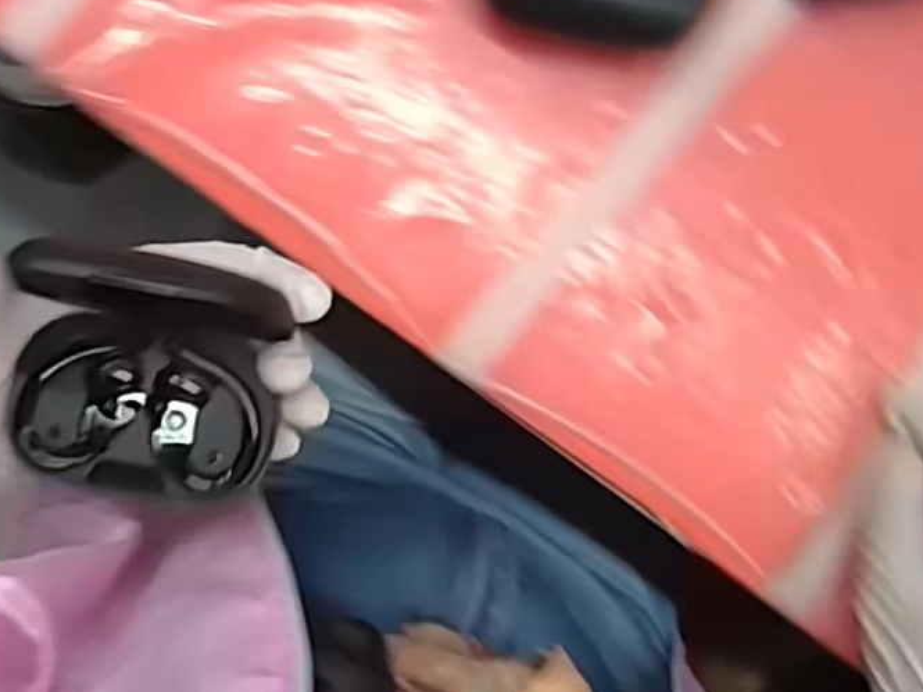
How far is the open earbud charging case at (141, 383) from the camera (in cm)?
27.7
